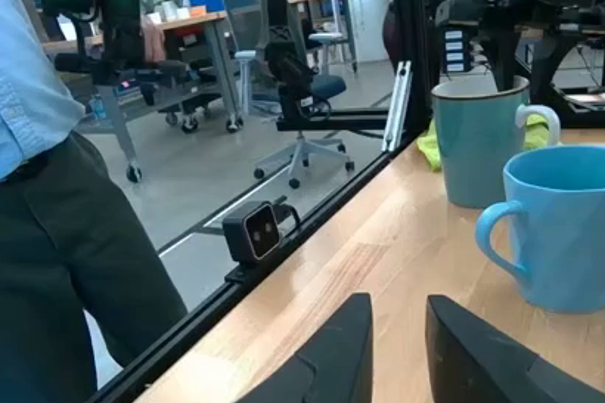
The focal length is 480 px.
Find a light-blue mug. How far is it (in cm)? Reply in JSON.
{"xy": [571, 204], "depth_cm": 29.0}
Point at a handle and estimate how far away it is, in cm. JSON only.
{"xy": [509, 207], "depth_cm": 31.6}
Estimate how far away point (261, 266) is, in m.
0.450
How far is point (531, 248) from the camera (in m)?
0.323
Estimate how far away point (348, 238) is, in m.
0.484
